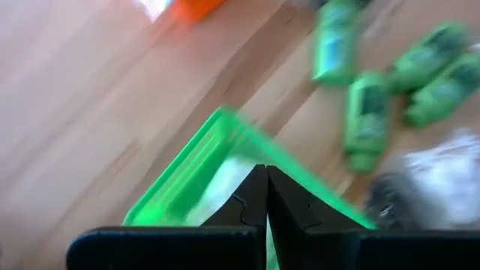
is the small green plastic Pert bottle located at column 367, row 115 less than 7 cm across Yes.
Compared with the small green plastic Pert bottle, which side is the green tray located at column 227, row 137 on in the image, left or right? Left.
